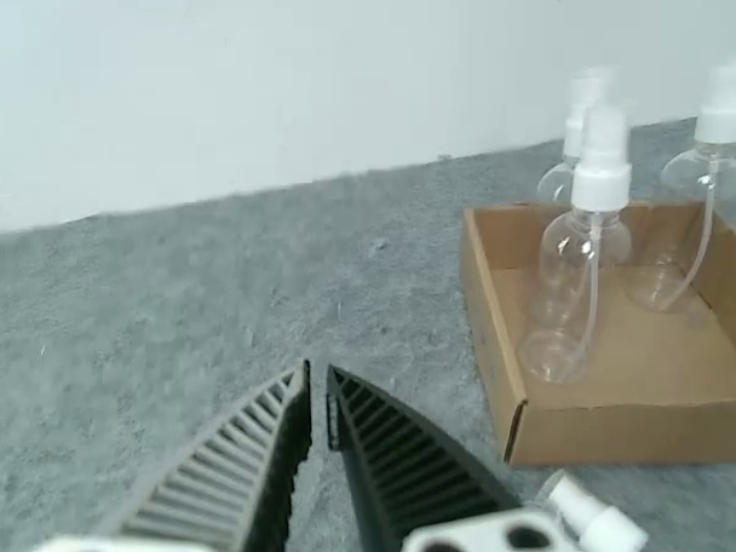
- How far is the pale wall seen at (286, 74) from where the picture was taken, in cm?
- From where the picture was taken, the pale wall seen at (286, 74) is about 53.1 cm away.
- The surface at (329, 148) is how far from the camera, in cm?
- The distance between the lens and the surface at (329, 148) is 57.2 cm.
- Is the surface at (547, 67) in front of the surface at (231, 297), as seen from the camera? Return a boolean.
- false
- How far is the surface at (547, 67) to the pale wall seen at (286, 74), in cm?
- The estimated distance from the pale wall seen at (286, 74) to the surface at (547, 67) is 26.6 cm.
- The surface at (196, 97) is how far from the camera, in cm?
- In camera coordinates, the surface at (196, 97) has a depth of 52.0 cm.
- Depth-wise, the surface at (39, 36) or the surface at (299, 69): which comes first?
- Between the surface at (39, 36) and the surface at (299, 69), the one more in the foreground is the surface at (39, 36).
